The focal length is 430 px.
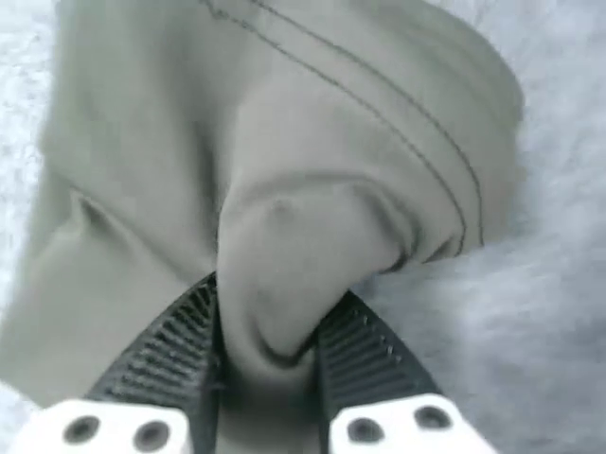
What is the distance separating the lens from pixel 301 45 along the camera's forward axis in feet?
0.48

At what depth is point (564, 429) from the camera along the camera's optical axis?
0.16 m

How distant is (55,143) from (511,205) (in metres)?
0.17

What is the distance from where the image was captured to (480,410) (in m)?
0.16

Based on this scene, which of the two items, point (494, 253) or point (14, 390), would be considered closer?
point (494, 253)

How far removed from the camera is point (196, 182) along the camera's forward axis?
16.8 cm

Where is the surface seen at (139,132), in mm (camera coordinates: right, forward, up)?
(-61, 165, 34)

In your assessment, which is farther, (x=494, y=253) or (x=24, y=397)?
(x=24, y=397)

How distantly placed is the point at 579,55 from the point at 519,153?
0.03 metres

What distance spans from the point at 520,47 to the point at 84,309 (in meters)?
0.19

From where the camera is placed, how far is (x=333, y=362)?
0.11 meters

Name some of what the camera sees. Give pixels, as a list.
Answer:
- olive shirt (284, 142)

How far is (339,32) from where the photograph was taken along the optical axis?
144 millimetres

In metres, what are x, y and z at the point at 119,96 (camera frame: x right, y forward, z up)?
(-0.067, 0.162, 0.047)

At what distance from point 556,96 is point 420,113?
0.140 ft

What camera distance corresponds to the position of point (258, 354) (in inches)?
4.92

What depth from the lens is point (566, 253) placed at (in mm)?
149
